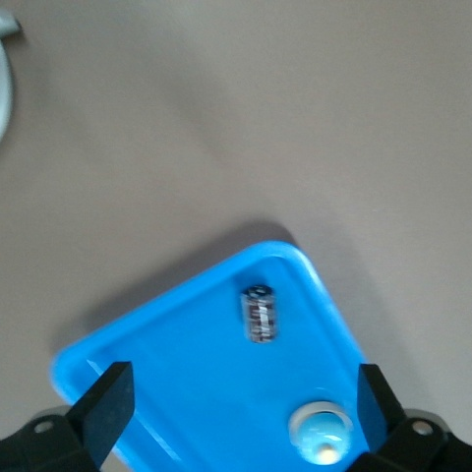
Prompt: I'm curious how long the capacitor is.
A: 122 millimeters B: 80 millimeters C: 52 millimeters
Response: C

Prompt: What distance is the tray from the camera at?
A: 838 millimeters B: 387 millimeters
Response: B

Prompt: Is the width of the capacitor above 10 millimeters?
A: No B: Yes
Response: B

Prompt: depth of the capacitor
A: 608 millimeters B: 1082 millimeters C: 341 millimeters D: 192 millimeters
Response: C

